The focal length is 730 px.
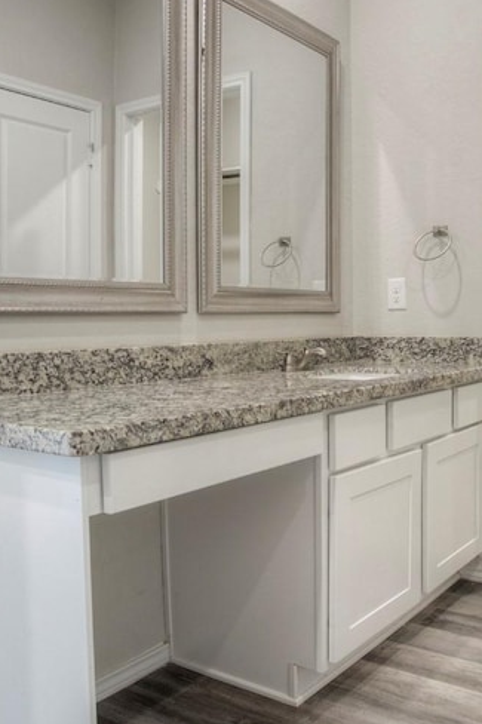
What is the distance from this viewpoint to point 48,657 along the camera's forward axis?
51.1 inches

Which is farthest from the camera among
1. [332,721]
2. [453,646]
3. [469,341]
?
[469,341]

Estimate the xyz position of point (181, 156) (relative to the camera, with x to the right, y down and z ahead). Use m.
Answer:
(-0.16, -0.59, 2.11)

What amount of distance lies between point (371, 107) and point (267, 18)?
0.61 m

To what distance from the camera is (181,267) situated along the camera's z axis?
83.7 inches

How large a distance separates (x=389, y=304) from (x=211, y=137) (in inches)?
40.2

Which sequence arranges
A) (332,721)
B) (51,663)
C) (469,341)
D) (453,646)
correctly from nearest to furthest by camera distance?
(51,663) → (332,721) → (453,646) → (469,341)

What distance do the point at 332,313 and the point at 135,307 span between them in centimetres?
103

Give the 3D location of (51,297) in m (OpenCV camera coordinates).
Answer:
(-0.45, -0.16, 1.81)

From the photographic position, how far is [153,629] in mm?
2126

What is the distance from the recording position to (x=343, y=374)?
7.98 ft

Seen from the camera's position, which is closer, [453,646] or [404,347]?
[453,646]

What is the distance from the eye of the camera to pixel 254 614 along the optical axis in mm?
1930

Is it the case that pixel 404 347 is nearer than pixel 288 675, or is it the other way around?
pixel 288 675

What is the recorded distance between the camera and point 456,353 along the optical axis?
8.63 ft

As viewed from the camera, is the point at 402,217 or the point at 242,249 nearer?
the point at 242,249

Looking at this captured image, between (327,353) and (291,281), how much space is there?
1.01 feet

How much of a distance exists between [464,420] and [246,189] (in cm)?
105

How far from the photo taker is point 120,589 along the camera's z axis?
203 cm

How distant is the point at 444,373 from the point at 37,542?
142cm

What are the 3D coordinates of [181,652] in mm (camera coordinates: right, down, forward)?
(-160, 821, 2139)

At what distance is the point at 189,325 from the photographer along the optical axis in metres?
2.18

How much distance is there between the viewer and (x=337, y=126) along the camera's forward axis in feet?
9.21
